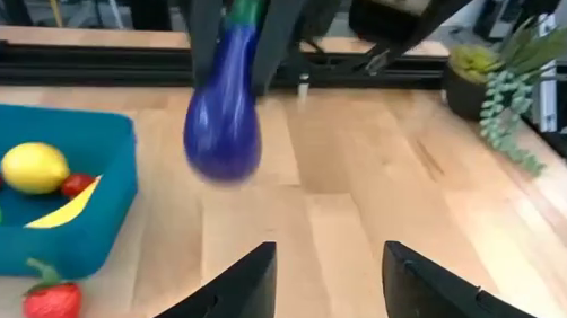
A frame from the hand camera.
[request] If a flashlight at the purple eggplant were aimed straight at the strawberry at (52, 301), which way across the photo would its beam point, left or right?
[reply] left
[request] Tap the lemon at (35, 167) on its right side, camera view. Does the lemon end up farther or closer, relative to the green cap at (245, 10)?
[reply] farther
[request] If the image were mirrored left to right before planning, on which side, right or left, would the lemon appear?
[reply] right
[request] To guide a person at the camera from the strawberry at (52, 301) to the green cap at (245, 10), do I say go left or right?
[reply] right
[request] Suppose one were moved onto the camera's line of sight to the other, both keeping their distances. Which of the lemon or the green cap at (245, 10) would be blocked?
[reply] the lemon
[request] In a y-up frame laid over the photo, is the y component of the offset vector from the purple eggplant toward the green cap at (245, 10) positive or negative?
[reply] positive
